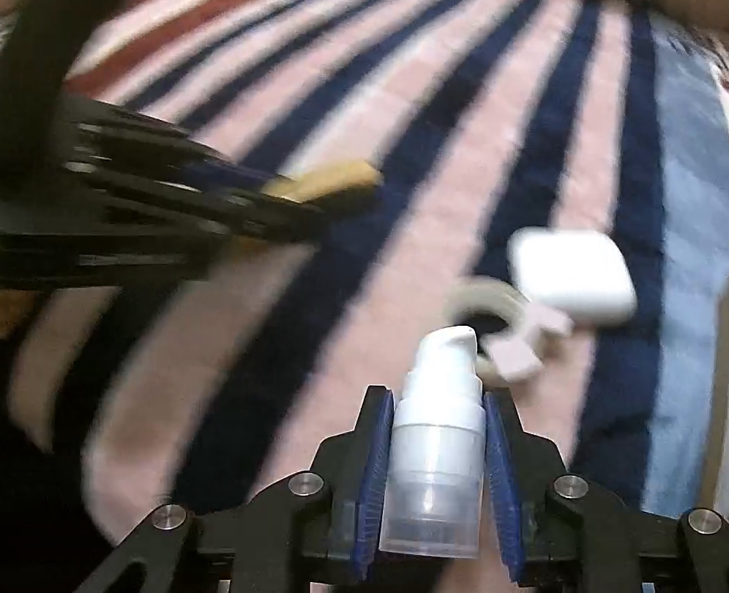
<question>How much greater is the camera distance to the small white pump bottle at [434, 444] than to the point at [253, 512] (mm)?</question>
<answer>35</answer>
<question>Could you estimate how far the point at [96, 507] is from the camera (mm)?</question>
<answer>141</answer>
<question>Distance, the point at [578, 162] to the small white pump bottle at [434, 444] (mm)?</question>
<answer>205</answer>
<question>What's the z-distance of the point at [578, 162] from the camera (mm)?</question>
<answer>237</answer>
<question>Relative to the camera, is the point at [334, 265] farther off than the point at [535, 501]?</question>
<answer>Yes</answer>
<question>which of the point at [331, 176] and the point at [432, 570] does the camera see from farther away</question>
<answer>point at [331, 176]</answer>
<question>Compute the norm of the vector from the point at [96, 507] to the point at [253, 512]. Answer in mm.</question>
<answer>119</answer>
